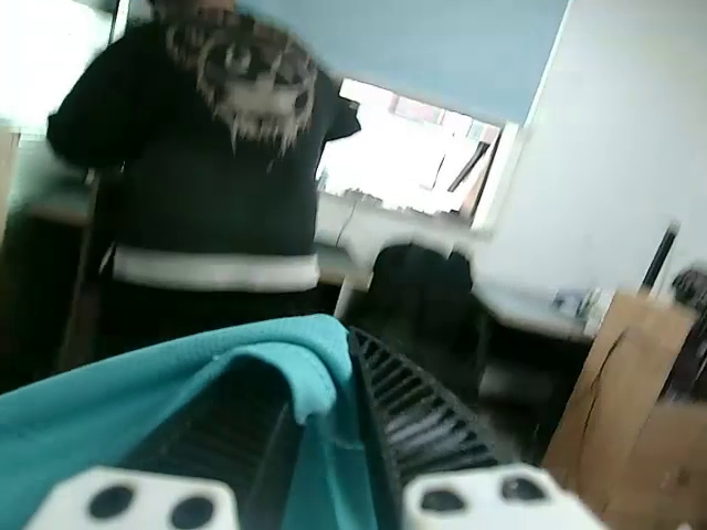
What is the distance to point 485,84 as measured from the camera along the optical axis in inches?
92.49

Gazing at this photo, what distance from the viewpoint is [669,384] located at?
66.60 inches

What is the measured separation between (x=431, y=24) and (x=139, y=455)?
2.458m

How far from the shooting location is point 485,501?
72 millimetres

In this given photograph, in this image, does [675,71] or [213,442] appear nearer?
[213,442]

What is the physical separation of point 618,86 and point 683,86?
0.355 meters

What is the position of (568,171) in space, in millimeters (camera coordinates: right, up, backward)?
(1025, 472, -2515)

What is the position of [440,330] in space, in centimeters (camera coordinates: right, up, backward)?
(33.9, -29.4, -223.4)

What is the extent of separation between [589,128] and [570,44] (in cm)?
40.7

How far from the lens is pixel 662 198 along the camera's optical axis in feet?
8.563

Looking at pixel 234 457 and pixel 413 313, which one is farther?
pixel 413 313

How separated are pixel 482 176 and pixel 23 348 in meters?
2.108

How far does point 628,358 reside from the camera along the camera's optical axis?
1.813m

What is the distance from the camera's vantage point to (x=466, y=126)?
2.402 metres

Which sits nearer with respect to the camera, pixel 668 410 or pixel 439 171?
pixel 668 410

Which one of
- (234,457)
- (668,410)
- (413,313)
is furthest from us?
(413,313)

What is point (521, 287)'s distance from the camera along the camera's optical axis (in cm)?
263.0

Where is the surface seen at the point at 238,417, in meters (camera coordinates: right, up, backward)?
(-0.025, -0.030, -0.097)

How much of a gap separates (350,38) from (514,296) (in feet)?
4.667

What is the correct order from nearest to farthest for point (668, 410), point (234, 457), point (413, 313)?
1. point (234, 457)
2. point (668, 410)
3. point (413, 313)

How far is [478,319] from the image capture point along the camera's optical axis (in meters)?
2.190

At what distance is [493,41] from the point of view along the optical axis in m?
2.304

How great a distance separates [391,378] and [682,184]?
3023 mm
